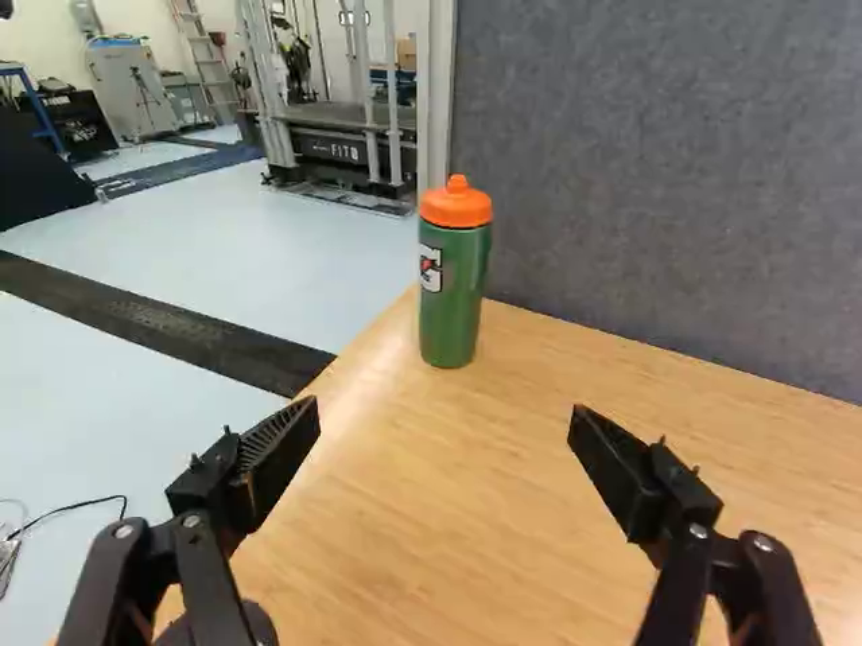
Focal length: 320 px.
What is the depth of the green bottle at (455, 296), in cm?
36.9
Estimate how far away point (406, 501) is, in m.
0.295
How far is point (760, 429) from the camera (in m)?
0.364
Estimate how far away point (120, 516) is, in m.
0.897
